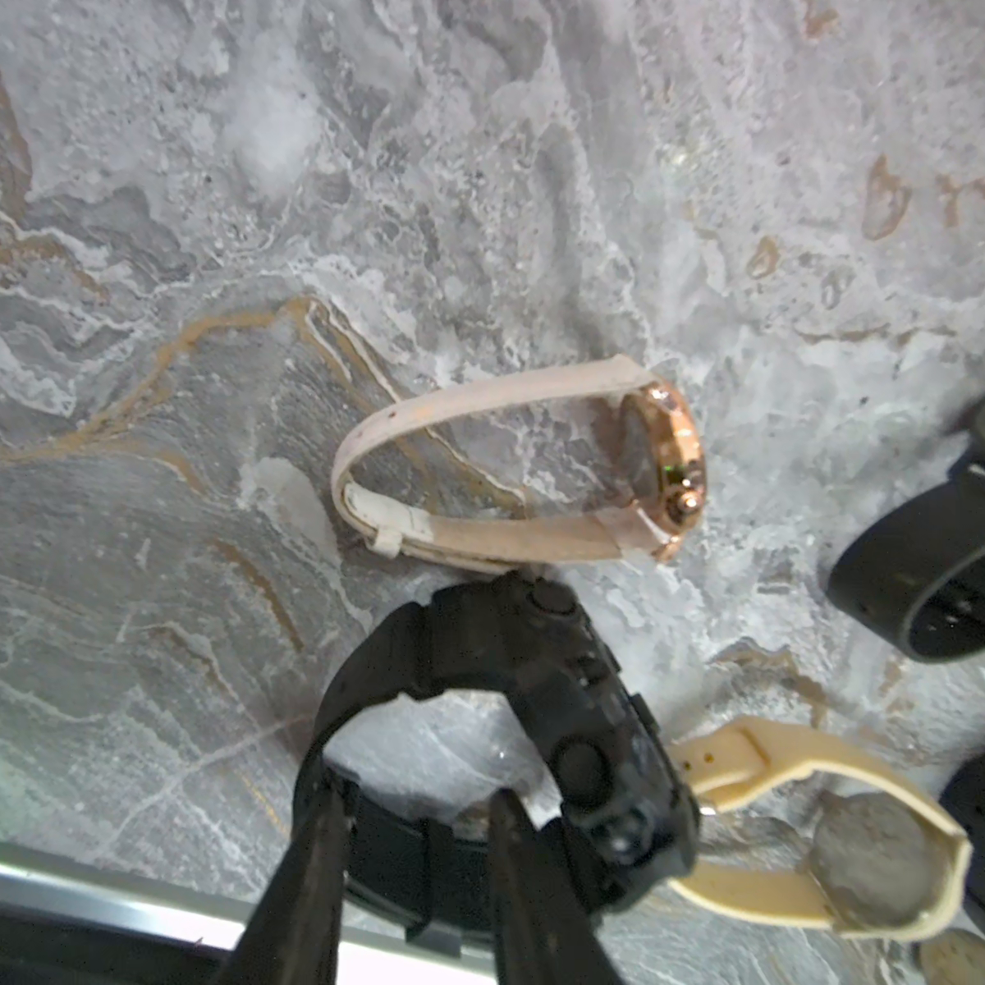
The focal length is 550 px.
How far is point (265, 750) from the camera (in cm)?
12.6
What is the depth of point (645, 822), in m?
0.089
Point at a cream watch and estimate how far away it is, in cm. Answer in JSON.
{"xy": [640, 528], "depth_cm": 12.1}
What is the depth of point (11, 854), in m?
0.120
